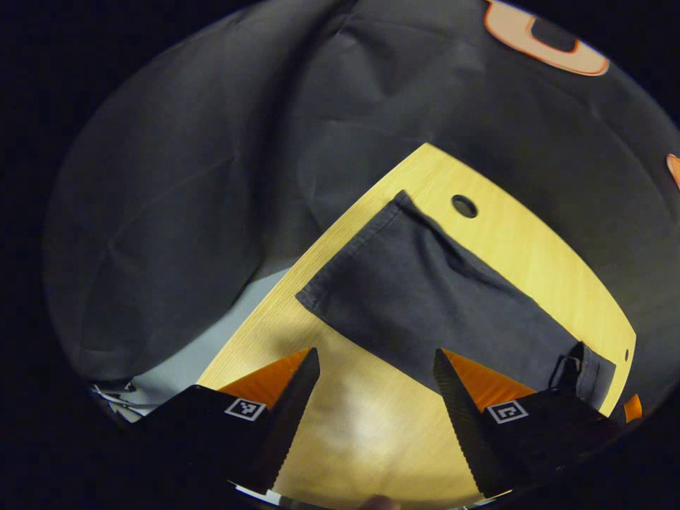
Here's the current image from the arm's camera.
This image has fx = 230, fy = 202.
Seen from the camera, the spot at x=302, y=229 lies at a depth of 77.6cm.
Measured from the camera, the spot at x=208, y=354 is 82.6cm away.
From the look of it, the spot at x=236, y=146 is 35.6cm from the camera.
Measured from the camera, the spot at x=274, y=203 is 57.8cm away.
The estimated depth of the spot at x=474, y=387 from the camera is 8.0cm.
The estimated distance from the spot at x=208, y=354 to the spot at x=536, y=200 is 134.4cm.
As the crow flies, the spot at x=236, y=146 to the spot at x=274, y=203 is 23.7cm.
